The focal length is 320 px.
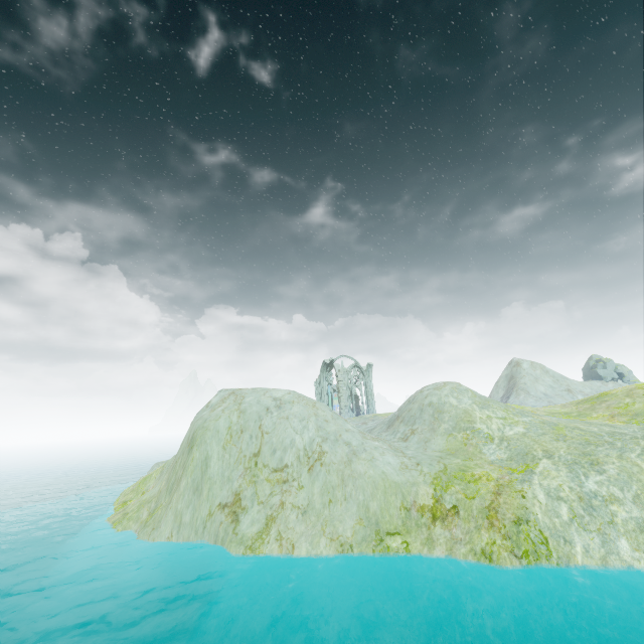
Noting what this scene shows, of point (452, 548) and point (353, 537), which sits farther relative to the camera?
point (353, 537)

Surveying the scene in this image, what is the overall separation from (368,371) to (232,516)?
36281 millimetres

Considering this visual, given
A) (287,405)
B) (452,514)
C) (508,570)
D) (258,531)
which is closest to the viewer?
(508,570)

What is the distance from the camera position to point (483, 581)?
12477 millimetres

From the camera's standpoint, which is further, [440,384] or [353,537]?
[440,384]

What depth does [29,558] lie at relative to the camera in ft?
76.6

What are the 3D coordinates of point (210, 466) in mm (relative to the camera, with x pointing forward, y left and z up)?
(19906, 6874, -8927)

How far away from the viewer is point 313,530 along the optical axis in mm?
15930

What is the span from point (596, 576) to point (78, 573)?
82.2 feet

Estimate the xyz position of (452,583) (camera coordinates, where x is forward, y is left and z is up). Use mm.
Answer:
(12844, -5198, -10415)

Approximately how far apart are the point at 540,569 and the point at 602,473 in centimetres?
558

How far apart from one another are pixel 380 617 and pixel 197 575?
1016 centimetres

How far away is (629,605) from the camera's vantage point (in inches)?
435

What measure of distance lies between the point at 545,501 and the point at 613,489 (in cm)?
283

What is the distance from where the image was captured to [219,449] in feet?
67.4

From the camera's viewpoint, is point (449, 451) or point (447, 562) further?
point (449, 451)

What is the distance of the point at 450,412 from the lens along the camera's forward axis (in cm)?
2262

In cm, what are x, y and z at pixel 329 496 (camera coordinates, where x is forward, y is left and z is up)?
(1711, -40, -928)

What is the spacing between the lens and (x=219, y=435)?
69.2 feet

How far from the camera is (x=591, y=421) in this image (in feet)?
76.0

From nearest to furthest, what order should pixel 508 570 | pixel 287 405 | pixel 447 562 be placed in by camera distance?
pixel 508 570, pixel 447 562, pixel 287 405

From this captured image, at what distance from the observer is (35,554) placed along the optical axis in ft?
78.8

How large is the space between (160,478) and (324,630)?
69.3 feet
